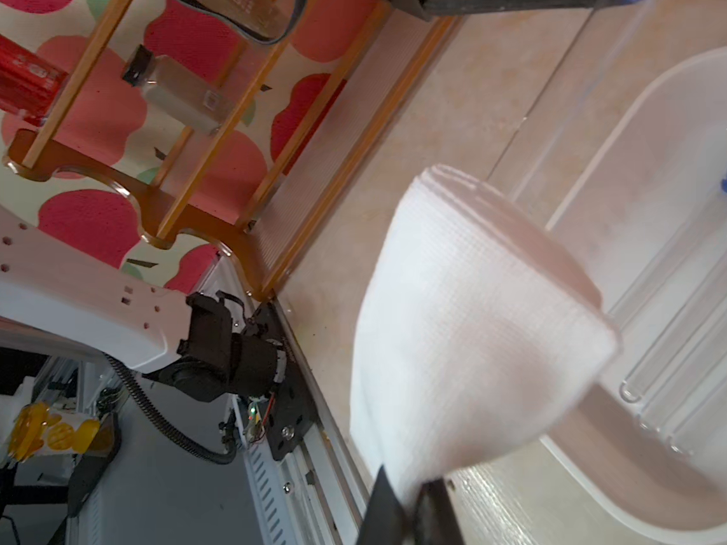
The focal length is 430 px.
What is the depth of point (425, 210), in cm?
9.1
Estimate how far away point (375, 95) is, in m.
0.599
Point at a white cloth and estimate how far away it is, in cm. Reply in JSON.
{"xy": [449, 330], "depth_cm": 8.6}
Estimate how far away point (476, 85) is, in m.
0.483
